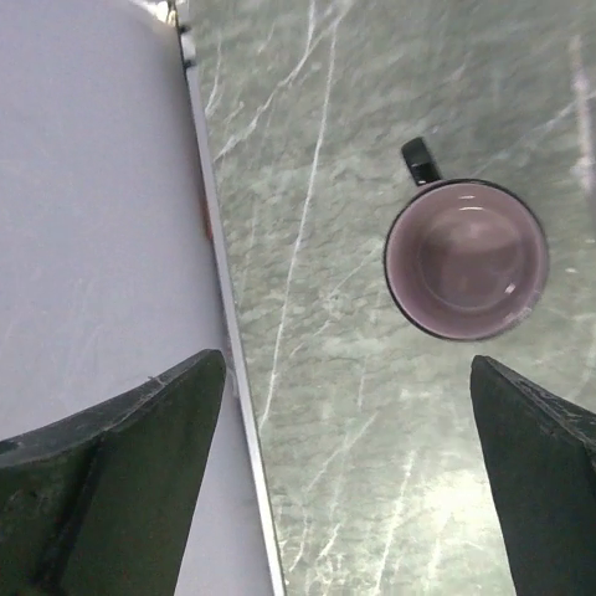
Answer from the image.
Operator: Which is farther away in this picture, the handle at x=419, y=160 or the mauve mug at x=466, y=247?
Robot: Of the handle at x=419, y=160 and the mauve mug at x=466, y=247, the one sitting further away is the mauve mug.
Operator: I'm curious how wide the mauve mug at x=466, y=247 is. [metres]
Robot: The width across the mauve mug at x=466, y=247 works out to 0.088 m.
